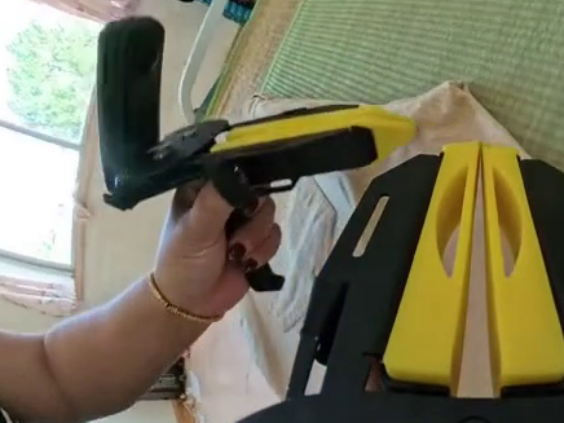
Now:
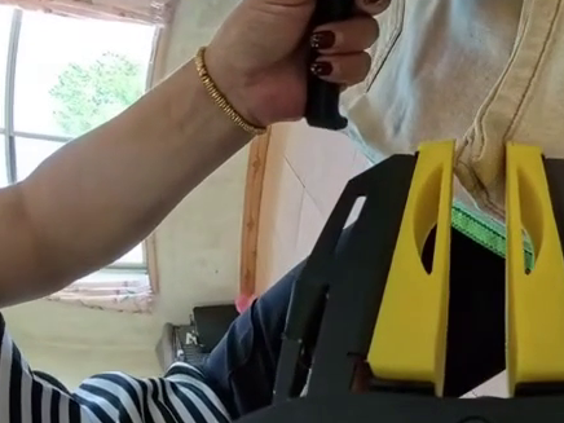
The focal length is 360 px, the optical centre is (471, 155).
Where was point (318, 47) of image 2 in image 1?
moved
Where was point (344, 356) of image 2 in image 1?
on the gripper
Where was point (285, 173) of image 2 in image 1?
hidden
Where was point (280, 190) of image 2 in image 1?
hidden
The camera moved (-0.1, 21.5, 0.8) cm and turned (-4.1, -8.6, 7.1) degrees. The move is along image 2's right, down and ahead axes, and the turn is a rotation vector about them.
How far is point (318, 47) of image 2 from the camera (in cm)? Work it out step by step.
Match in image 1: it moved, so can't triangulate
Estimated depth: about 17.0 cm
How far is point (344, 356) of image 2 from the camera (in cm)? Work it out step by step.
Match in image 1: it moves with the camera, so can't triangulate
Estimated depth: about 5.9 cm
